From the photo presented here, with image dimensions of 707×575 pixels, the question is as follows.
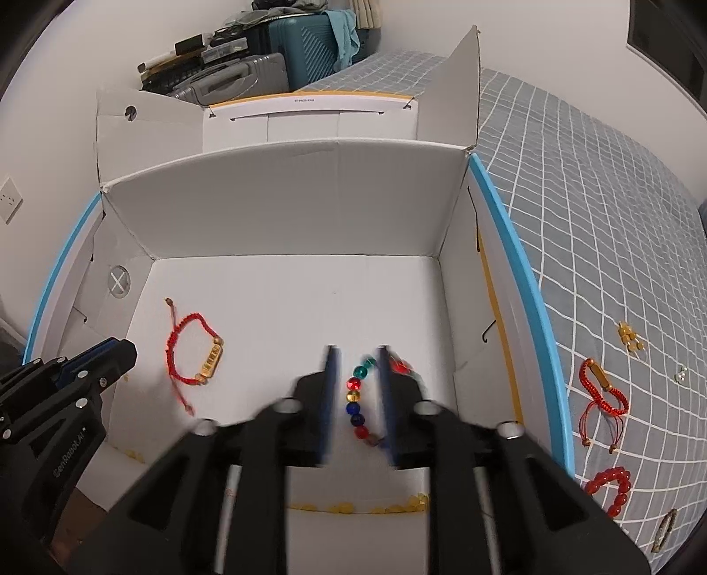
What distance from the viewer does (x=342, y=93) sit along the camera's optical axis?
327mm

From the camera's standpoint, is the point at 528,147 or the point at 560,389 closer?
the point at 560,389

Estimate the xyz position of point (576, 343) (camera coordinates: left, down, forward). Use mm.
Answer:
(-208, 54, 198)

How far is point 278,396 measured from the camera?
0.186 metres

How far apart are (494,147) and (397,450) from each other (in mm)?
537

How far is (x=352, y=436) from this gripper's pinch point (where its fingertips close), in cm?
8.0

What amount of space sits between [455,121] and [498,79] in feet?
2.670

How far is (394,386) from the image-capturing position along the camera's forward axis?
0.092 m

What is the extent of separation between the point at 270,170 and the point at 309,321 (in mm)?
123

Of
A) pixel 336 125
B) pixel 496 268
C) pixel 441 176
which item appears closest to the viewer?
pixel 496 268

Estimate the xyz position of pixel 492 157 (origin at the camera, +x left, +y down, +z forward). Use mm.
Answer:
(-232, -230, 399)

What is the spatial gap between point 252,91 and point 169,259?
0.577 meters

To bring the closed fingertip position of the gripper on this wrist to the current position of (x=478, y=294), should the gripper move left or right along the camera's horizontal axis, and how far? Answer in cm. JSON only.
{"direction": "right", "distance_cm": 7.1}

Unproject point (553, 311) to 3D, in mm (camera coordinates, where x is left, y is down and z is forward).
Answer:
(-189, 23, 219)

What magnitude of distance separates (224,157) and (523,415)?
0.236 m

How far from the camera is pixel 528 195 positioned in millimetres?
333

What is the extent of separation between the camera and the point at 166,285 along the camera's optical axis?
237 mm

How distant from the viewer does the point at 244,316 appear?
0.726 feet

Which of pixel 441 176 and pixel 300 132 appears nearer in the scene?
pixel 441 176

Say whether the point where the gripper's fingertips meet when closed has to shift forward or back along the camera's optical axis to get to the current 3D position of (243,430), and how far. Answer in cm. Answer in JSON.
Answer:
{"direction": "back", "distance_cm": 6.0}

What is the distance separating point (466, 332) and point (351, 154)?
0.145 meters

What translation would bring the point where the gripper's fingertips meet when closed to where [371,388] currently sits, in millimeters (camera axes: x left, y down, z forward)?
(-7, 36, 61)

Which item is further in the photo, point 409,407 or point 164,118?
point 164,118

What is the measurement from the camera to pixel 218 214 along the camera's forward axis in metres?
0.207

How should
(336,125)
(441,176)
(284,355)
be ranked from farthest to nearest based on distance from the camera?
(336,125), (284,355), (441,176)

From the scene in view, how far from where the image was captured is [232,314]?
0.728 feet

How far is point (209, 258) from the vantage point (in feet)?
0.835
